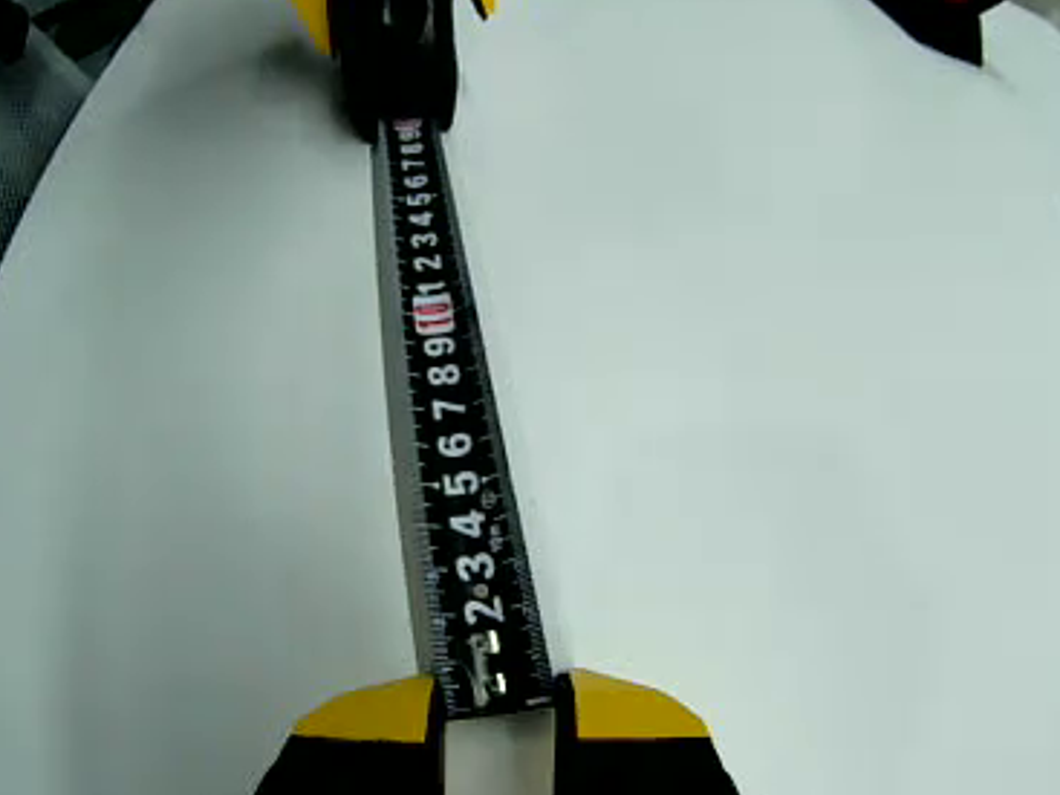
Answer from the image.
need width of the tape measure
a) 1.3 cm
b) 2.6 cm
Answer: b
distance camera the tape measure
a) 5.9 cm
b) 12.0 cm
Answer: b
